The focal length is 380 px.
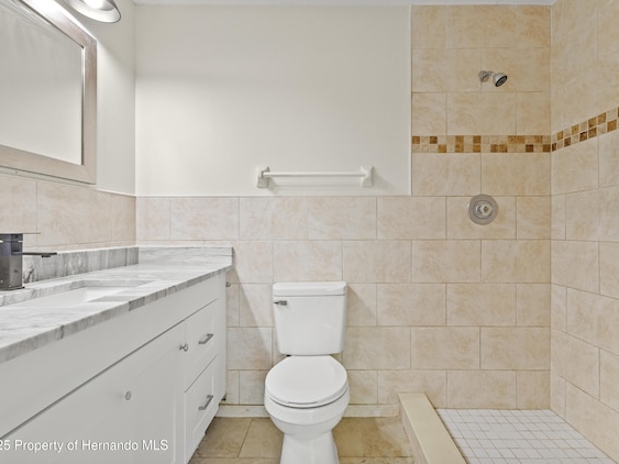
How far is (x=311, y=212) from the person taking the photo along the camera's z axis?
2128 millimetres

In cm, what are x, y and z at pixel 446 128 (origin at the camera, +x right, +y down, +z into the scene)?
(78, -59, 210)

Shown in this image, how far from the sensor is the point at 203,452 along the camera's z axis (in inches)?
72.1

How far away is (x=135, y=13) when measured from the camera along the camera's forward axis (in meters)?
2.17

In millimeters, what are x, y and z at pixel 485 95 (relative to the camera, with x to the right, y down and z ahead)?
(993, -772, 2084)

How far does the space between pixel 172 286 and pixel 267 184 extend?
3.31ft

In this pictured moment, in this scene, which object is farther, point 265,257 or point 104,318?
point 265,257

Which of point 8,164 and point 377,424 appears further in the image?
point 377,424

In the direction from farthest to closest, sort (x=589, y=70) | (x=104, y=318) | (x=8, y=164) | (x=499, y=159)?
(x=499, y=159)
(x=589, y=70)
(x=8, y=164)
(x=104, y=318)

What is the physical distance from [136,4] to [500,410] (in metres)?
3.07

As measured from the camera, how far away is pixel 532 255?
207 cm

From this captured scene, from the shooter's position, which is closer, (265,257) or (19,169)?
(19,169)

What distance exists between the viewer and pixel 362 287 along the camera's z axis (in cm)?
211

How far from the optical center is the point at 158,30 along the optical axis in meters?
2.17

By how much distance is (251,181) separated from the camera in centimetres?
216

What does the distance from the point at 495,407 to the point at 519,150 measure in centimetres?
145

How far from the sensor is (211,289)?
1843 mm

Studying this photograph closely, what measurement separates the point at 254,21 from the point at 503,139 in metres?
1.56

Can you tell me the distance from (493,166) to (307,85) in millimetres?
1148

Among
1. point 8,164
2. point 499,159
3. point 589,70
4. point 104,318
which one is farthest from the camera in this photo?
point 499,159

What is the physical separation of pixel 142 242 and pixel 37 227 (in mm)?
681

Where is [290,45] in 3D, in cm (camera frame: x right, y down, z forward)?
(-10, -106, 213)

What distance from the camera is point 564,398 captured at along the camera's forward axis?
1.94 m
